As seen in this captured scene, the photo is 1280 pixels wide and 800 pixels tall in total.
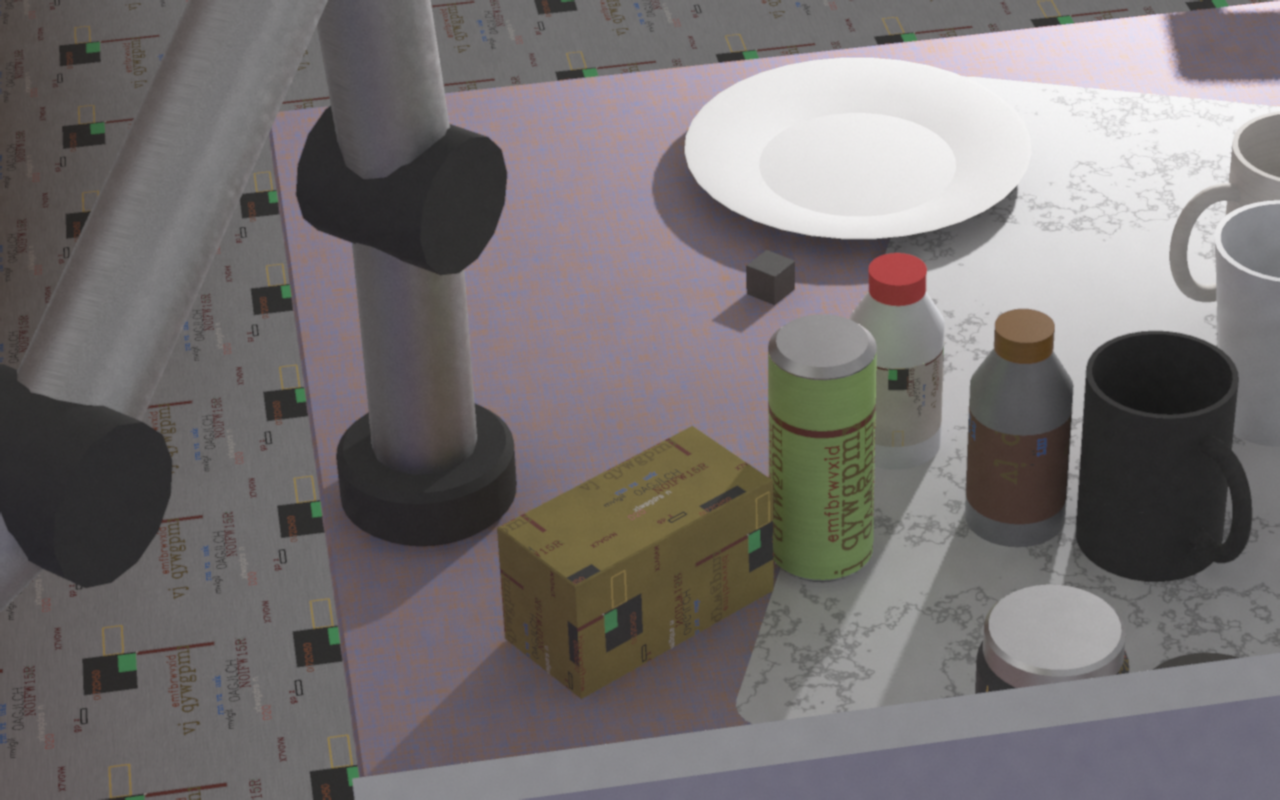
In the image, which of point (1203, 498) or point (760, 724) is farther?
point (1203, 498)

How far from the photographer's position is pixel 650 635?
5.069ft

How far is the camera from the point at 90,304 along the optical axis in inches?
50.89

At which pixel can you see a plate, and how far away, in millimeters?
(858, 148), 1930 millimeters

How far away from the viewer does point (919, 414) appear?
5.434 ft

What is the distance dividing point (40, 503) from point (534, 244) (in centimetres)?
65.3

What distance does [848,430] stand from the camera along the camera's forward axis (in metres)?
1.542

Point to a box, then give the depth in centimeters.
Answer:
(636, 560), 151.2 centimeters

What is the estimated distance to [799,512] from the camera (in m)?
1.572

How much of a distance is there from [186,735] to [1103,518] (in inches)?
59.33

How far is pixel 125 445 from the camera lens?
1267mm

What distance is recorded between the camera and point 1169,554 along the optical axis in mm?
1582

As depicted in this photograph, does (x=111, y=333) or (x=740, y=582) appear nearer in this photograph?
(x=111, y=333)

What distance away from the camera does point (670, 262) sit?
1.842 meters

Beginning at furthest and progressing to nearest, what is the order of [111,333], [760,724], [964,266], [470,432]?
[964,266]
[470,432]
[111,333]
[760,724]

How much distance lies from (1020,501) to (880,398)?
98mm

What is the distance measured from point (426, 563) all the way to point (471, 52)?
2369mm

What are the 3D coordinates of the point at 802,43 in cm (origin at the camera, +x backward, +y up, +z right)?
(-392.6, 44.4, 20.2)

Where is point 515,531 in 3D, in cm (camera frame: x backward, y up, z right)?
(-152.5, -6.4, -6.0)
